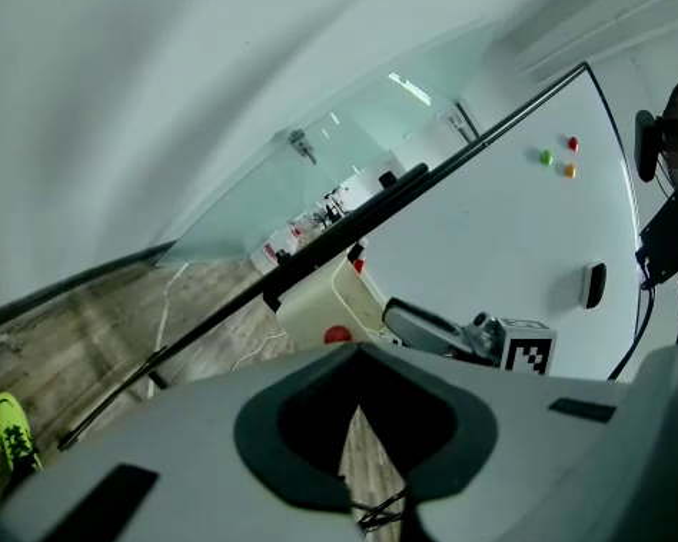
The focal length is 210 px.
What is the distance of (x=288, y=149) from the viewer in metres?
0.860

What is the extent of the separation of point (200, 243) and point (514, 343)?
4.585ft

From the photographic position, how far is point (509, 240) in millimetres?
313

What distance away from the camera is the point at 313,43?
378 mm

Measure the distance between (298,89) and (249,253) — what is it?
5.184ft

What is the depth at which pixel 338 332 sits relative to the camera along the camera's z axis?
0.235m

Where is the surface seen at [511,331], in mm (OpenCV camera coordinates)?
(167, 66, 178)

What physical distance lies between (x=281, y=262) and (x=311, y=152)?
0.902m

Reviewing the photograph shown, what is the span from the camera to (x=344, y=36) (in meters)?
0.397

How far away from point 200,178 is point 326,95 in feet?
1.996

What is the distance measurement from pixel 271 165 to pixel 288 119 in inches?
9.30

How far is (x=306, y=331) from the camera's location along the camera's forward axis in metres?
0.249

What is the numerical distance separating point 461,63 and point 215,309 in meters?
2.218

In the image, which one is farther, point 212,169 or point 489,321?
point 212,169

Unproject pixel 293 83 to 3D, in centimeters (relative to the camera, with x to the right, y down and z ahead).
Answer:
(-15.2, -57.6, 51.5)

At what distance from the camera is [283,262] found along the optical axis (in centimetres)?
32.3

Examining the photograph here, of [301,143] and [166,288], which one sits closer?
[301,143]

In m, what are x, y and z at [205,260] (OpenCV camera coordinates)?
(-0.926, -0.045, 1.383)

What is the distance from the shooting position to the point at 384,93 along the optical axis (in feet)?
2.799

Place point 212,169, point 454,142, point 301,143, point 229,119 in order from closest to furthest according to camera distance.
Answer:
point 229,119 → point 212,169 → point 301,143 → point 454,142

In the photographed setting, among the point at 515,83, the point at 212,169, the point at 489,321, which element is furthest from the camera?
the point at 515,83

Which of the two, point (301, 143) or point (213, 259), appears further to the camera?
point (213, 259)

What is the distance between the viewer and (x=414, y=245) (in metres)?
0.320
